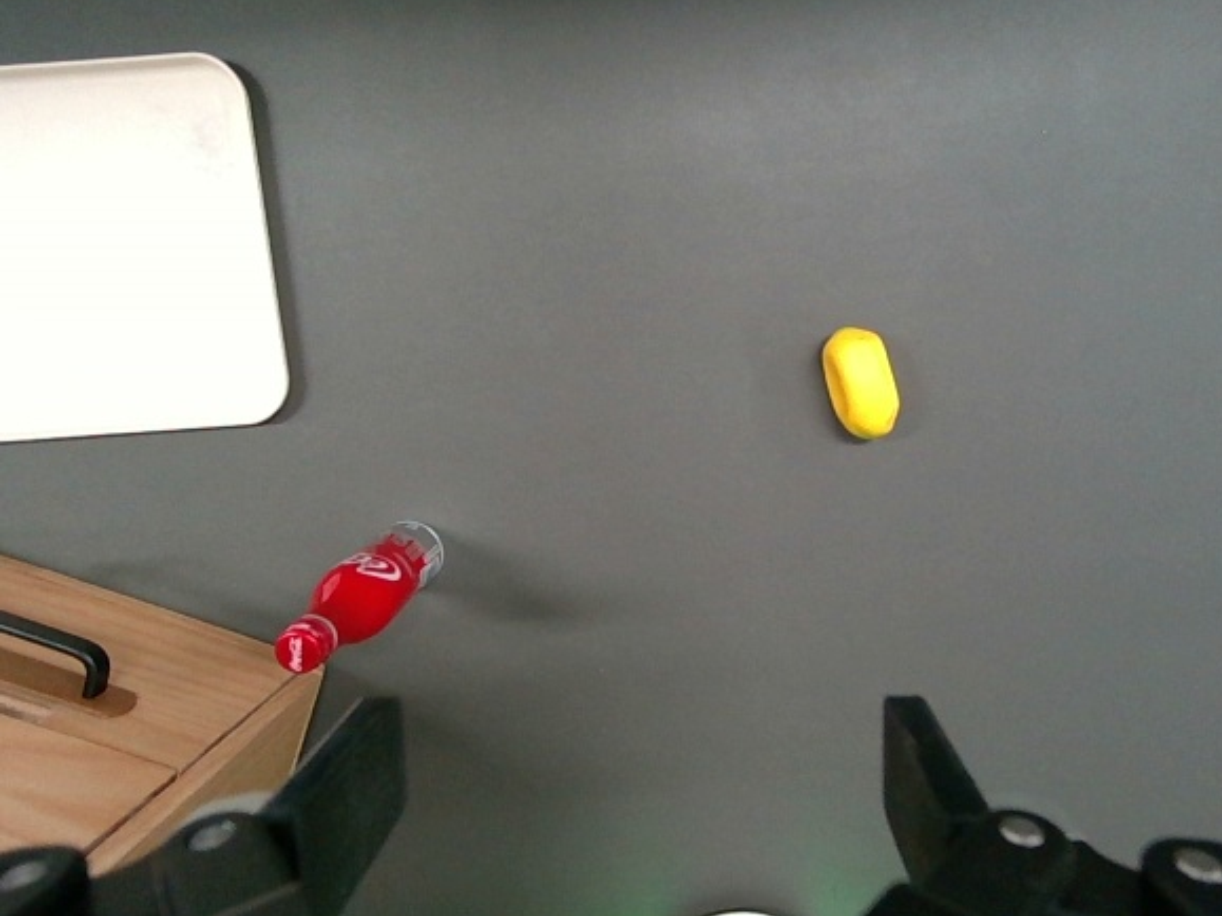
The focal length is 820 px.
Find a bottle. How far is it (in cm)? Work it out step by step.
Pixel: (364, 592)
Edge pixels: (330, 570), (386, 625)
Size in the image = sqrt((386 - 330)**2 + (625 - 570)**2) = 78 px
Real size ~ 5.2 cm
Depth = focal length * real size / size in the image = 820 * 5.2 / 78 = 54.7 cm
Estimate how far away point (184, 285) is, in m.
0.600
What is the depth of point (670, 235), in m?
0.601
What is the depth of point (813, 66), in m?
0.584
